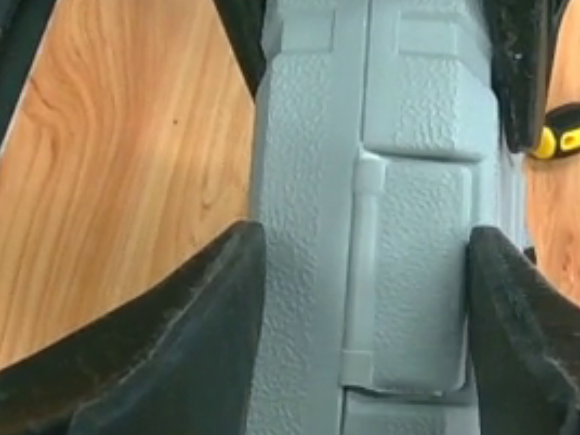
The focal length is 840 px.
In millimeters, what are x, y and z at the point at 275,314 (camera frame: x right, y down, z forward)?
(-2, 17, 150)

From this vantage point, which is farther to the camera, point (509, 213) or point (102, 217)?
point (102, 217)

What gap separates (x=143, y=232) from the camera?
0.341 meters

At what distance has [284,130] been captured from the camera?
0.155 metres

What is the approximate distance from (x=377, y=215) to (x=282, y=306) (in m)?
0.023

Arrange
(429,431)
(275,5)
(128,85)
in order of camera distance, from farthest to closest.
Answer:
(128,85) → (275,5) → (429,431)

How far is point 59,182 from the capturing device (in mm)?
332

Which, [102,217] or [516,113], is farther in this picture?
[102,217]

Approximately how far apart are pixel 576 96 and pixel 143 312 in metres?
0.400

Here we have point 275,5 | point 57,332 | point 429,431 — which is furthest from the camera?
point 57,332

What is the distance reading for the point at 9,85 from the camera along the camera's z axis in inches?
13.21

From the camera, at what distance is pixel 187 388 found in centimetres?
8.5

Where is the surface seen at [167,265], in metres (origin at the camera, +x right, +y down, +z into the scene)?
(-0.047, 0.018, 0.341)

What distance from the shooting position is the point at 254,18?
0.168 m

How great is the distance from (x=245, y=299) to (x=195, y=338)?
14 mm

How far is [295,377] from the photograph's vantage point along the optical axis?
0.481 feet

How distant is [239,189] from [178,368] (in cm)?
27.2

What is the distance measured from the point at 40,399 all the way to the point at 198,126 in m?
0.286

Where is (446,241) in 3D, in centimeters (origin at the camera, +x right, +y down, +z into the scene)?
(2.7, 0.4, 14.4)

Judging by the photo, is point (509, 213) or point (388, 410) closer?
point (388, 410)

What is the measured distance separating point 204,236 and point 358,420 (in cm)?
21.3

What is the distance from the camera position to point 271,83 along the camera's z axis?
15.8 cm

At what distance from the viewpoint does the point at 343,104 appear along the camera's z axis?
0.497 ft
